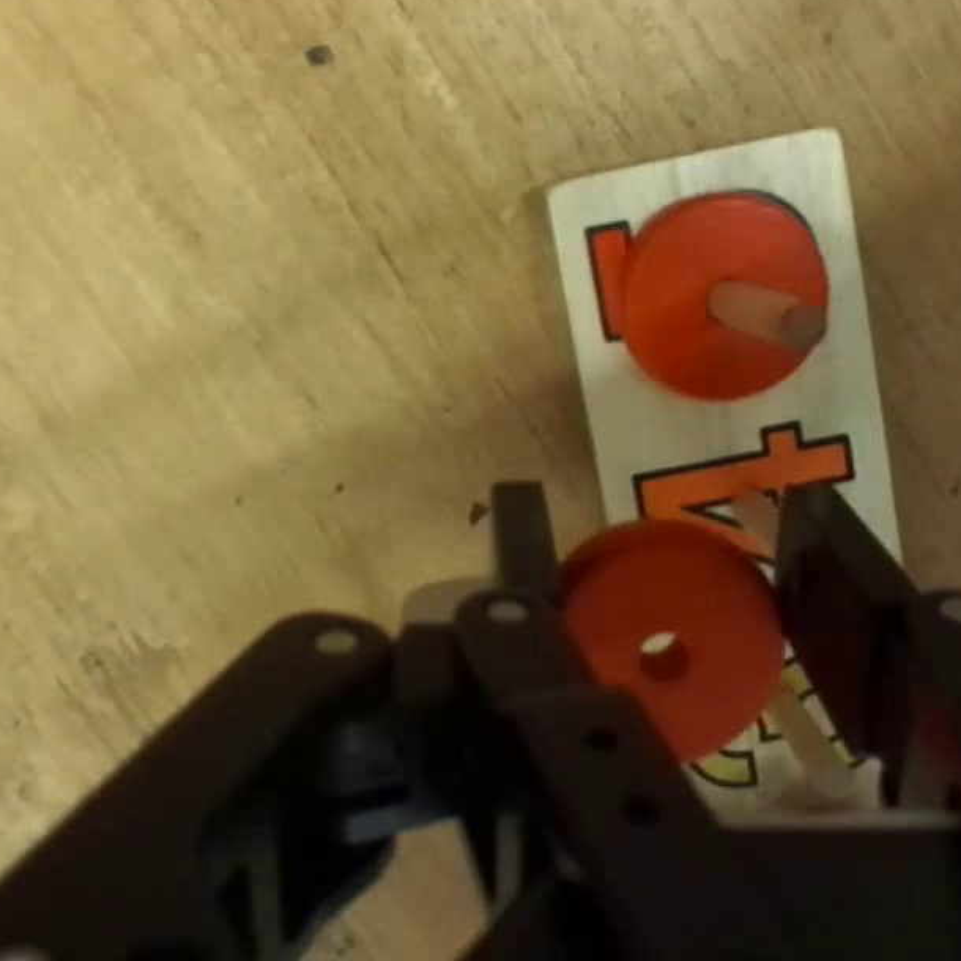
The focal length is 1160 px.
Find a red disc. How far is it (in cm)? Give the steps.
Location: (675, 627)
Endpoints: (593, 539), (765, 708)
Size in pixels = sqrt((765 - 593)^2 + (708 - 539)^2) = 241 px
Physical size ≈ 3.3 cm
Distance = focal length * physical size / size in pixels = 1160 * 3.3 / 241 = 15.9 cm
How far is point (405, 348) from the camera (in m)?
0.224
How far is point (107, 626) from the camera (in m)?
0.234
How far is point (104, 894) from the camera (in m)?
0.085
